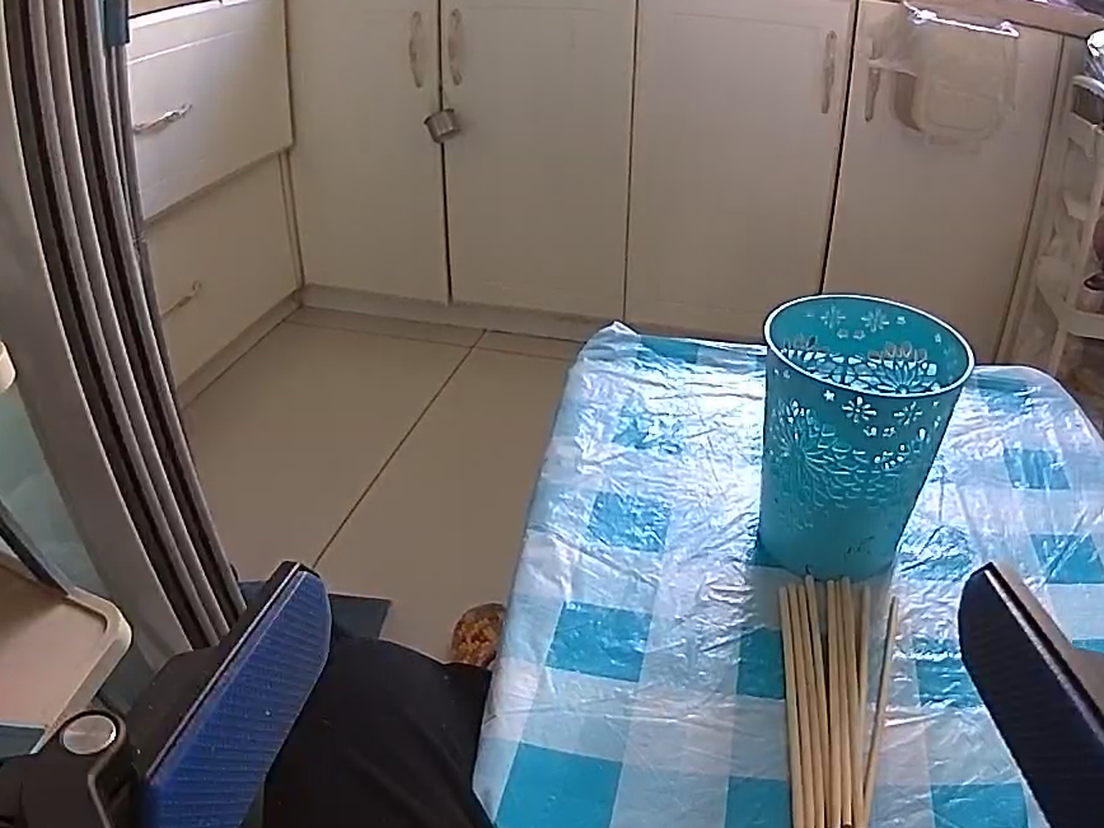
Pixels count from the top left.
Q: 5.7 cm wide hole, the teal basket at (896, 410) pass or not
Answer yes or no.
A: no
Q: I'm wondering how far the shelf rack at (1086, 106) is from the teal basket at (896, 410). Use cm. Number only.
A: 94.6
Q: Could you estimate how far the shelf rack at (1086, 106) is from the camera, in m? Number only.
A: 1.054
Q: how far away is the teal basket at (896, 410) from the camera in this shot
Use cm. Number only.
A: 42.2
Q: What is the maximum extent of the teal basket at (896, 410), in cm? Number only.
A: 19.2
